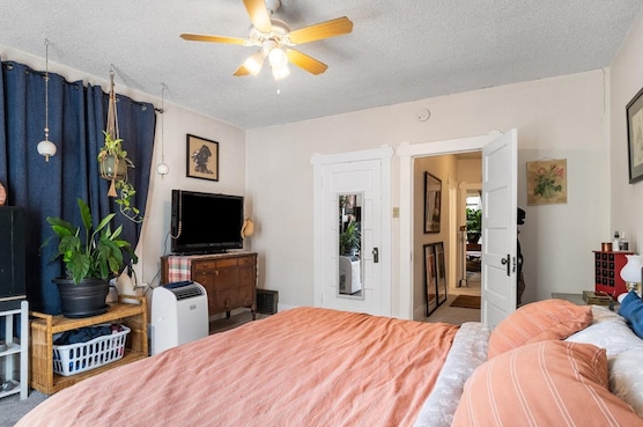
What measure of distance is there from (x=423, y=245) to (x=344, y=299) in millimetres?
1345

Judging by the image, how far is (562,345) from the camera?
999mm

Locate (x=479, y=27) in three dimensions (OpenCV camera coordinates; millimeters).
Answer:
(1103, -1303, 2595)

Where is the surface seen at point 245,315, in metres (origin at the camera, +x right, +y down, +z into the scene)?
(-1.03, 1.38, 4.81)

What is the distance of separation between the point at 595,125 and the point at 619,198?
76cm

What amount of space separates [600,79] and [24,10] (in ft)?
14.8

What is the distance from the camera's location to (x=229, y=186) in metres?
4.89

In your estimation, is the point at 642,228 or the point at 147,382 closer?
the point at 147,382

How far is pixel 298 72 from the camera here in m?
3.30

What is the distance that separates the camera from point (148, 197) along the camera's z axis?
384 cm

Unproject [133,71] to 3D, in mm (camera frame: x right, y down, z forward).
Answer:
(-1707, -1287, 3228)

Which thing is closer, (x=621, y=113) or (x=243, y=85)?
(x=621, y=113)

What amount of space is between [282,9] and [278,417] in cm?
229

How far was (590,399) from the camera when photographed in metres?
0.76

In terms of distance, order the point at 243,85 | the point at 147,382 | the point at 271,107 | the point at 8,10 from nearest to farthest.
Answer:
the point at 147,382, the point at 8,10, the point at 243,85, the point at 271,107

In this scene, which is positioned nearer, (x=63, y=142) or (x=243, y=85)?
(x=63, y=142)

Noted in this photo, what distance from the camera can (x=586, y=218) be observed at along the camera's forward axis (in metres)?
3.34

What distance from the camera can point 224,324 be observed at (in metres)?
4.35

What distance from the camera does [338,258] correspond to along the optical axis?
4.54 metres

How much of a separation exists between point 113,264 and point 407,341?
2324 millimetres

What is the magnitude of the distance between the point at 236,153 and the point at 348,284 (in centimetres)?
237

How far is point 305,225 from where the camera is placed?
4.77 m

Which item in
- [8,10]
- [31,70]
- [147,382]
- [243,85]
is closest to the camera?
[147,382]
